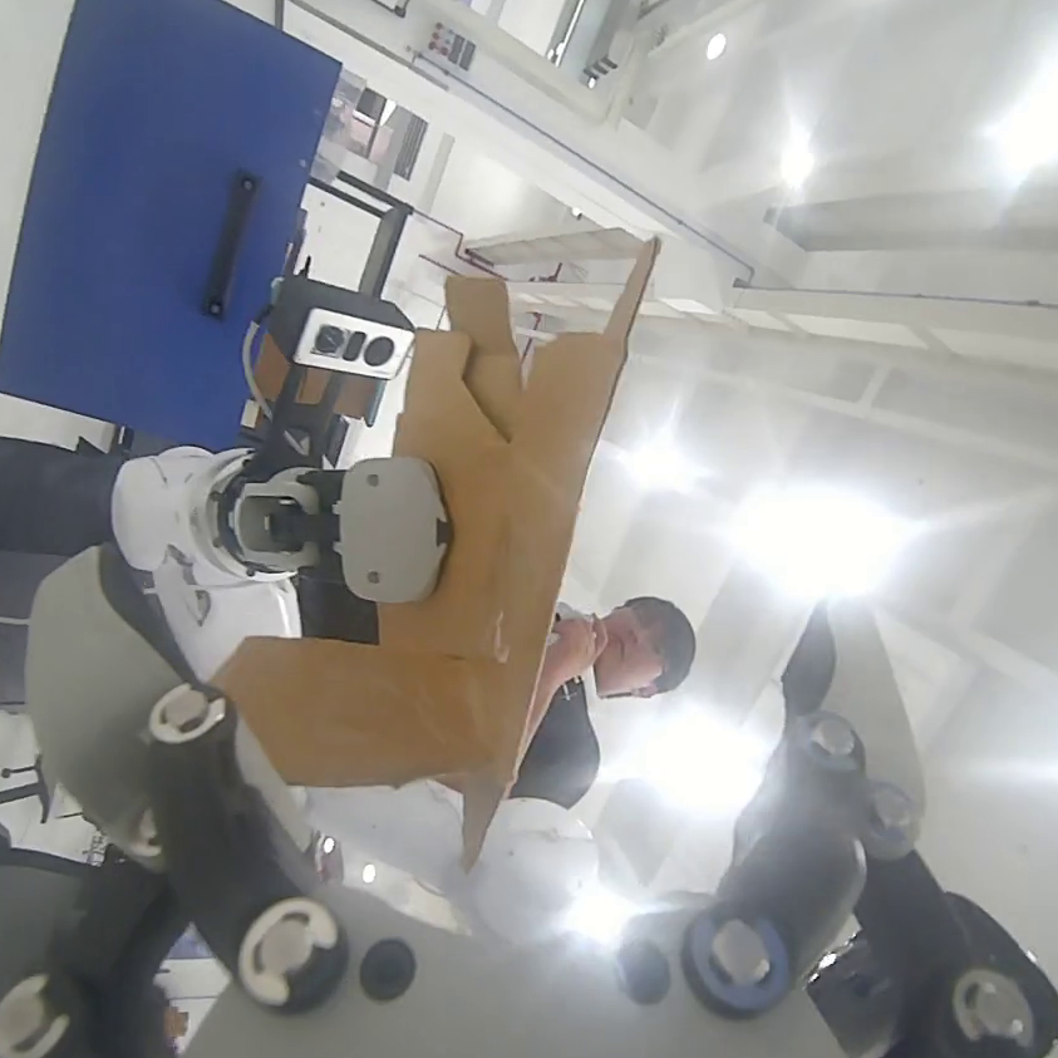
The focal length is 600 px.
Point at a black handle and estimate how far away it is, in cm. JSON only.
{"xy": [241, 197], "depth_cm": 55.8}
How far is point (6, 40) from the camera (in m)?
0.325
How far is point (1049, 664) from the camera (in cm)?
417.5
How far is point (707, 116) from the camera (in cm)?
567.5
